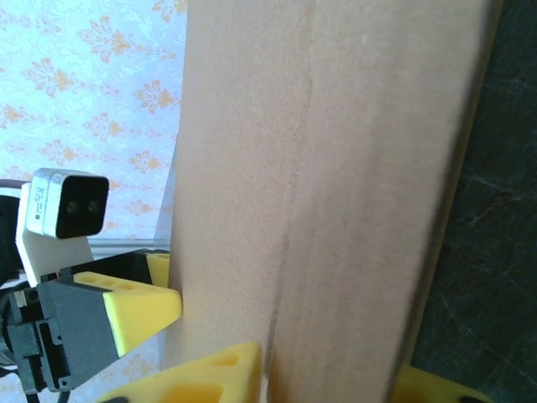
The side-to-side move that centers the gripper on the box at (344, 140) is 0.009 m to the right.
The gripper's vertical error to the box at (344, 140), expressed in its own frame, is 0.057 m up.
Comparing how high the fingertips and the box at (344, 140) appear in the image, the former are lower.
